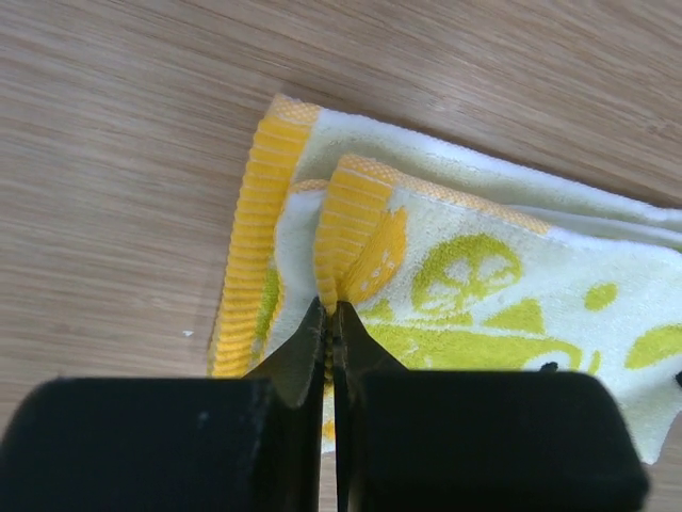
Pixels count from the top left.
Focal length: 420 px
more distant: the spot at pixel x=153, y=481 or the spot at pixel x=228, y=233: The spot at pixel x=228, y=233
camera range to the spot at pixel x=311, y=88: 4.9 inches
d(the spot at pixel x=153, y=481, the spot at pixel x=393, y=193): 4.7 inches
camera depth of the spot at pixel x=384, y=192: 5.4 inches
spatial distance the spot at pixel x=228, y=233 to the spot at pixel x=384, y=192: 2.2 inches
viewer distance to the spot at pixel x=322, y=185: 5.3 inches
